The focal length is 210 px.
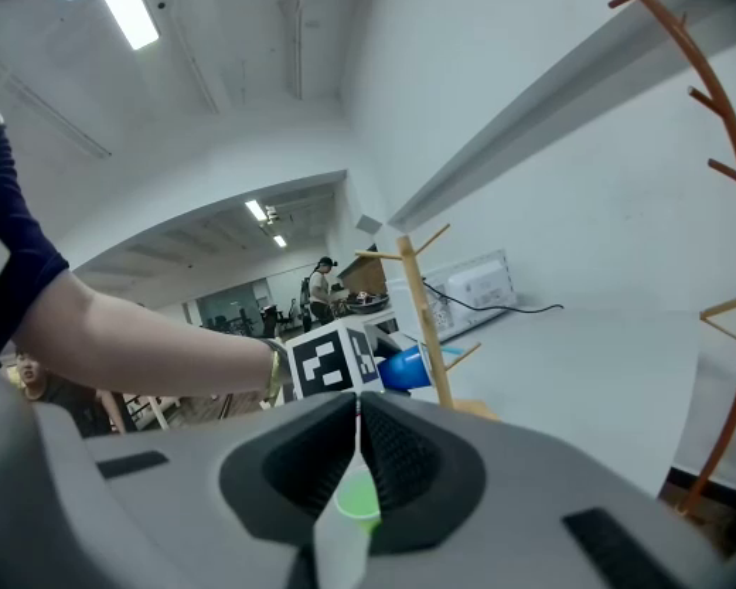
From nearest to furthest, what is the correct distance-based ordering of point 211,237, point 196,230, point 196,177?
1. point 196,177
2. point 196,230
3. point 211,237

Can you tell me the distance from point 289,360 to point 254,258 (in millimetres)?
5347

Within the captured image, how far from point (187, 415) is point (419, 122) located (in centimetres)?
382.9

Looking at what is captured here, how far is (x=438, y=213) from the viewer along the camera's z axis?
4.506 feet

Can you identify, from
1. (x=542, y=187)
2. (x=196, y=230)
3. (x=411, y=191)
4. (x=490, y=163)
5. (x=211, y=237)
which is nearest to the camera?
(x=542, y=187)

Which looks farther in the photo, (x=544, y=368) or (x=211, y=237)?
(x=211, y=237)

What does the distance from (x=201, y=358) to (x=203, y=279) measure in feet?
18.740

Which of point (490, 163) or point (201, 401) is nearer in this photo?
point (490, 163)

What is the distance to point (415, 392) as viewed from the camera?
1.604ft

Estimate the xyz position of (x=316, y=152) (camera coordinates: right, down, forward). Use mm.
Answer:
(-513, -1437, 1853)

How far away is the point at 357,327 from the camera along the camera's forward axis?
21.5 centimetres

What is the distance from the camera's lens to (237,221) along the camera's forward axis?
409.8 centimetres

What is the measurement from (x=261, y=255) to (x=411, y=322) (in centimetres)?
495.0

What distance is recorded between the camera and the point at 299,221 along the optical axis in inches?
191.21

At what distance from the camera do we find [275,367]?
0.207 metres

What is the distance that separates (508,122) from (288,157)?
1910 mm

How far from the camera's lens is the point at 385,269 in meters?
2.266

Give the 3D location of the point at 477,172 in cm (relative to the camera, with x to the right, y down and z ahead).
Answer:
(56.5, -61.6, 92.6)

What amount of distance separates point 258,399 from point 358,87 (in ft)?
11.841

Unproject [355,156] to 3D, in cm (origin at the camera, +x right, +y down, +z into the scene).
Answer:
(-11.1, -138.9, 189.8)

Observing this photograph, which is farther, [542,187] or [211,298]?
[211,298]

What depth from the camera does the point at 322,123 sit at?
186.0cm

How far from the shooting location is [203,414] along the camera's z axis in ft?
6.807
